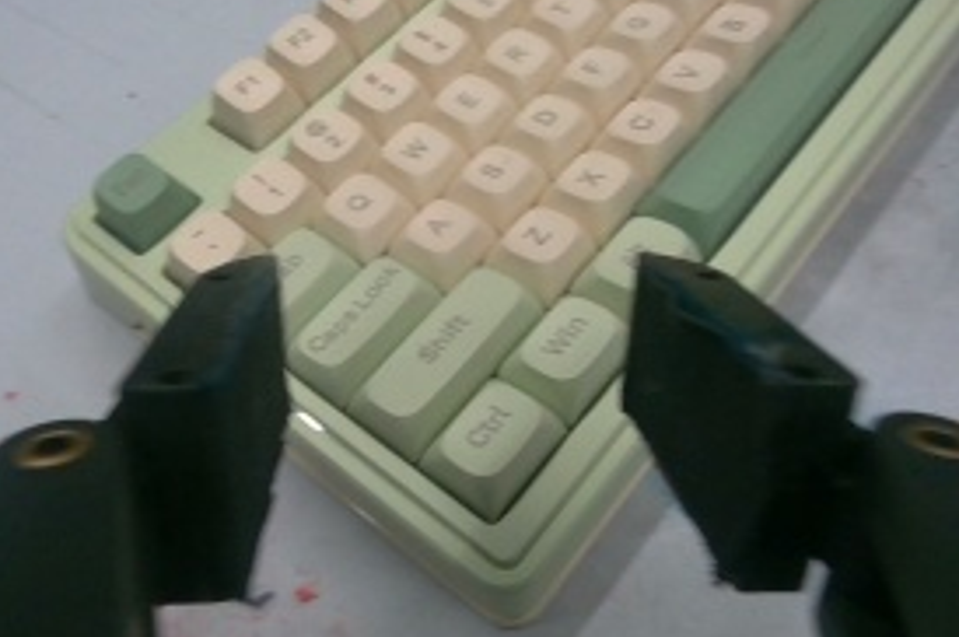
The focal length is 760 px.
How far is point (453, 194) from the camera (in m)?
0.17
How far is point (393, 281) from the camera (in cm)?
15.5
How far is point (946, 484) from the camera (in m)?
0.07
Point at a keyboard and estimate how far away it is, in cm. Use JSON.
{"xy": [533, 110], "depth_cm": 17.3}
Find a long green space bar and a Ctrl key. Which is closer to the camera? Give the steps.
Long green space bar: at (712, 183), depth ≈ 15.5 cm
Ctrl key: at (495, 442), depth ≈ 13.4 cm
Compare the depths: 13.4 < 15.5
Closer to the camera: Ctrl key
